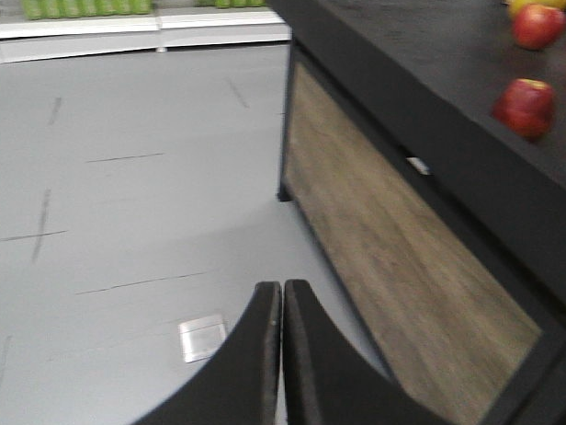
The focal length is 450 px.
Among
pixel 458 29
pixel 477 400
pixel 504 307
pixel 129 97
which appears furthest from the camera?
pixel 129 97

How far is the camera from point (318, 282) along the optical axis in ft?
4.34

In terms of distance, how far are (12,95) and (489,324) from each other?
2.36 metres

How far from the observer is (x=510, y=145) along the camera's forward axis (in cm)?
48.3

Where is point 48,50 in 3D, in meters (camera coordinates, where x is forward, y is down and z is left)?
(2.574, -0.927, 1.339)

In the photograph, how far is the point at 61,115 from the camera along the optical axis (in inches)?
81.63

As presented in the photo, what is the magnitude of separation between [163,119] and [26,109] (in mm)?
639

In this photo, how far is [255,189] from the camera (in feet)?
5.50

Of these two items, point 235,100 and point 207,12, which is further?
point 207,12

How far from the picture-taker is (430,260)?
2.569ft

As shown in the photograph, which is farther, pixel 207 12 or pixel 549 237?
pixel 207 12

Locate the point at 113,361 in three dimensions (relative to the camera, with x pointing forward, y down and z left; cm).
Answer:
(110.6, 36.0, 40.8)

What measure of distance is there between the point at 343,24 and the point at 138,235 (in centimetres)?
95.5

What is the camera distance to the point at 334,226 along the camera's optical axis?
1.18m

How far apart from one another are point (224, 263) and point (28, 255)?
586 mm

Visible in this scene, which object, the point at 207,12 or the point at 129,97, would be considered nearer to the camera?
the point at 129,97

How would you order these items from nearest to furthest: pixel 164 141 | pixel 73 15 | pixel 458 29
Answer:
pixel 458 29 → pixel 164 141 → pixel 73 15

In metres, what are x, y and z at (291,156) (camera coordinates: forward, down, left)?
(1.436, -0.177, -0.027)

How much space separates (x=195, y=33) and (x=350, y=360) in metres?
2.97

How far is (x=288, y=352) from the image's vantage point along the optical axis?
0.330 ft

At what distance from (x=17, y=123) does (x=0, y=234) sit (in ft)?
2.55

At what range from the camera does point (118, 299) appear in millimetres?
1251

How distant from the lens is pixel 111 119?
6.782ft
